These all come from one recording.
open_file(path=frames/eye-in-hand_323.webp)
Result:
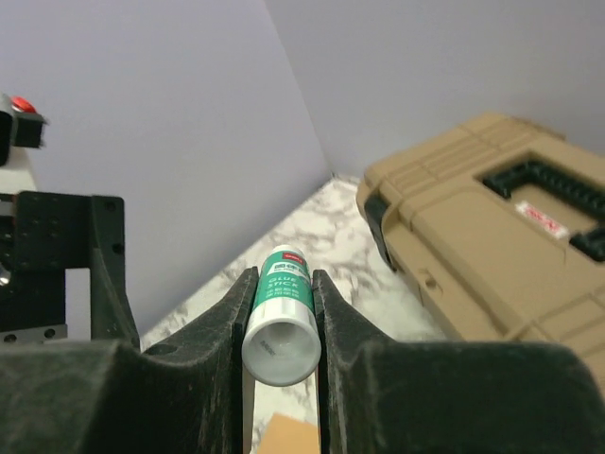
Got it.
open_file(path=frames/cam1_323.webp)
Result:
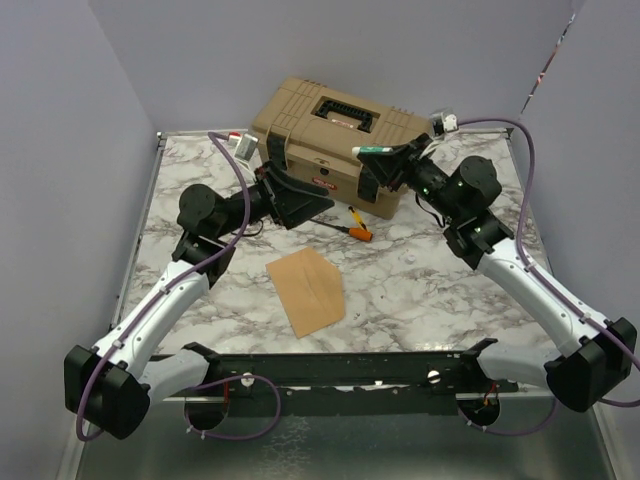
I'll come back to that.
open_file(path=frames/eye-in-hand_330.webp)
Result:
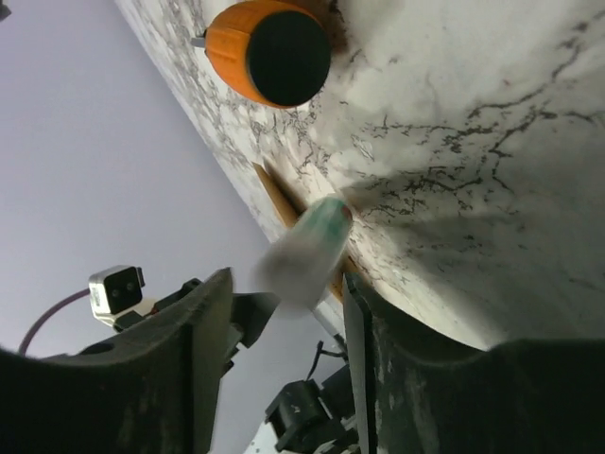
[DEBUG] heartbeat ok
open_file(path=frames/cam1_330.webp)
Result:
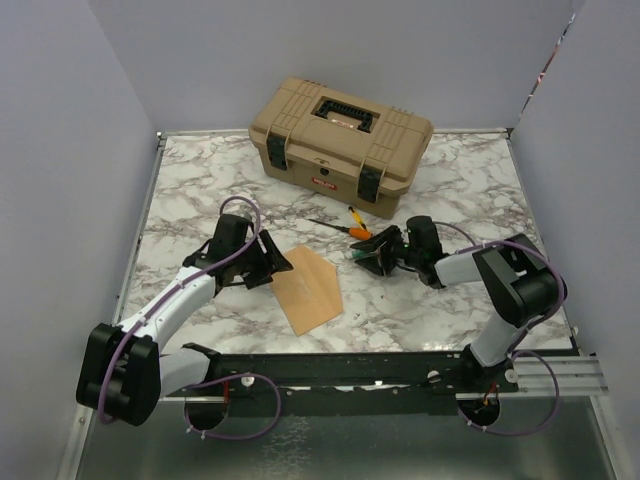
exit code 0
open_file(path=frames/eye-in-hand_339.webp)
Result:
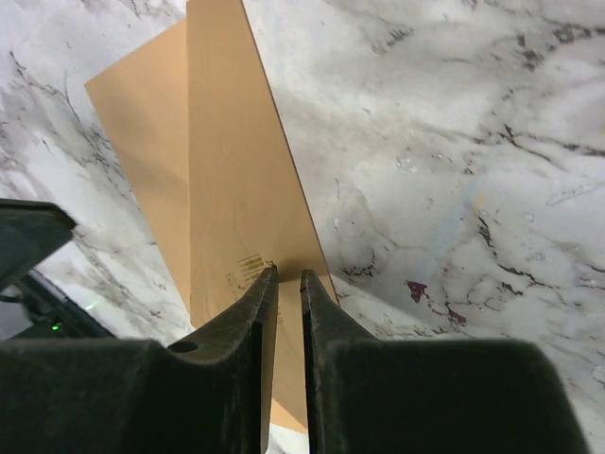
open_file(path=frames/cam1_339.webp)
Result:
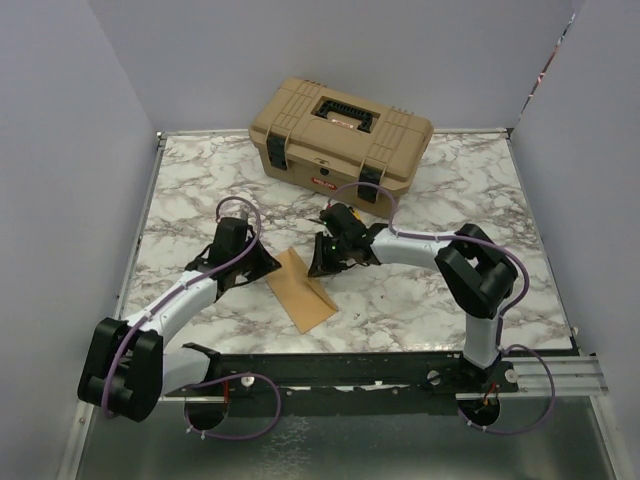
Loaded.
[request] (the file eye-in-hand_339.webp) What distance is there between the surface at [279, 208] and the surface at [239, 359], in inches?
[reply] 3.7
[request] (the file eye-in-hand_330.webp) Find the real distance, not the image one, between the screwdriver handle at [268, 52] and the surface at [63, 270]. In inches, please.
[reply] 30.4
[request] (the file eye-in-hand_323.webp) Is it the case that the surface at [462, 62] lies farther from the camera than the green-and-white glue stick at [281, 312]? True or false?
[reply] true
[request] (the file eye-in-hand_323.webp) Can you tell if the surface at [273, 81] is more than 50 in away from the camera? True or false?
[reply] false
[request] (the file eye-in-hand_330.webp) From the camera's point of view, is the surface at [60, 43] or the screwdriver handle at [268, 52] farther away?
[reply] surface at [60, 43]
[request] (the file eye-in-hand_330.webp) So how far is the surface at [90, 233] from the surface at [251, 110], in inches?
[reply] 24.4
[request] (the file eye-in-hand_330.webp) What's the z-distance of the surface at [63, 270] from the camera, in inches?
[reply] 27.5
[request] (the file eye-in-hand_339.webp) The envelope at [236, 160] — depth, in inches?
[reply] 6.2
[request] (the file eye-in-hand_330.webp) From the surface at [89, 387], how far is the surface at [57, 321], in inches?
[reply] 31.8
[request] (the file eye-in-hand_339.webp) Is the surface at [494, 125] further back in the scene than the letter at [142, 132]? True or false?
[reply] false
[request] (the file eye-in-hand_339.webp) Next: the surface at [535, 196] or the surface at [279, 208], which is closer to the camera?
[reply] surface at [535, 196]
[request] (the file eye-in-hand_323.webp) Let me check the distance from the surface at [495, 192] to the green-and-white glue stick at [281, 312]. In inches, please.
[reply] 15.2
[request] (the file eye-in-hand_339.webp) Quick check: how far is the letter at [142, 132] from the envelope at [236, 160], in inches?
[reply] 2.5
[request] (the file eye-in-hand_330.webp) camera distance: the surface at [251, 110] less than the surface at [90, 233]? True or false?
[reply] true
